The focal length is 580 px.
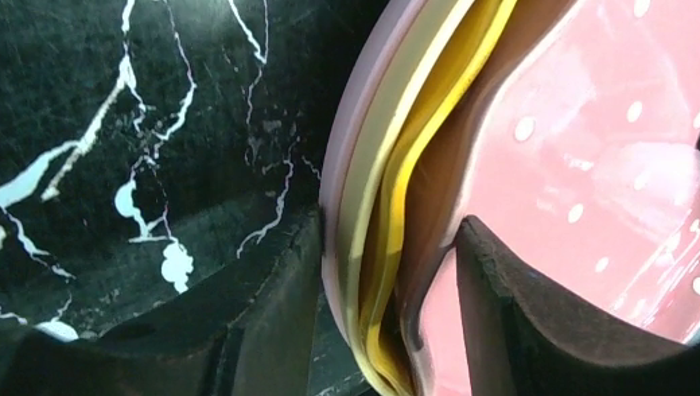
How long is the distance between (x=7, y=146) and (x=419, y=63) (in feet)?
0.28

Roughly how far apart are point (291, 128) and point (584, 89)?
79 mm

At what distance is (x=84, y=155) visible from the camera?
0.439 feet

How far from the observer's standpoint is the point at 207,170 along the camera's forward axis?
0.15 metres

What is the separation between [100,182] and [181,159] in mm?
19

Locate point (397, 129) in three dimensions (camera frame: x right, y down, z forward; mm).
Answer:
(10, -14, 119)

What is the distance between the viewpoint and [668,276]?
0.23 metres

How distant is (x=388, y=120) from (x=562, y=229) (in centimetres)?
8.4

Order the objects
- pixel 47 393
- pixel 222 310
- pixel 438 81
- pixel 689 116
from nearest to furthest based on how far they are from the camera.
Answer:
pixel 47 393 < pixel 222 310 < pixel 438 81 < pixel 689 116

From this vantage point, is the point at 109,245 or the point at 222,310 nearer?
the point at 222,310

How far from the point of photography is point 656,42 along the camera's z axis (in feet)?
0.50

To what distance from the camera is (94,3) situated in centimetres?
11.8

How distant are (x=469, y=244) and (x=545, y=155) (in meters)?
0.05

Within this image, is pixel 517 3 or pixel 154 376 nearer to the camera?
pixel 154 376

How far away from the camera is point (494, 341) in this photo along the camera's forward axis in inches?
3.38

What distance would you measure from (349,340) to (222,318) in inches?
2.62

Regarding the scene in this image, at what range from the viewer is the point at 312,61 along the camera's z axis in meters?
0.15

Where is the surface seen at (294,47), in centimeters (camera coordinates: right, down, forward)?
(-1.4, -3.8, 14.7)

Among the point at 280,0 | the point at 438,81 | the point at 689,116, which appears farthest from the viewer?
the point at 689,116

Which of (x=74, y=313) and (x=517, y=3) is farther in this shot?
(x=74, y=313)

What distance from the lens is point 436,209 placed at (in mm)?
124

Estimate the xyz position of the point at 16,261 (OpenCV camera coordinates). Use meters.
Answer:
(-0.075, 0.014, 0.139)

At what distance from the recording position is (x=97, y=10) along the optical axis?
11.9cm
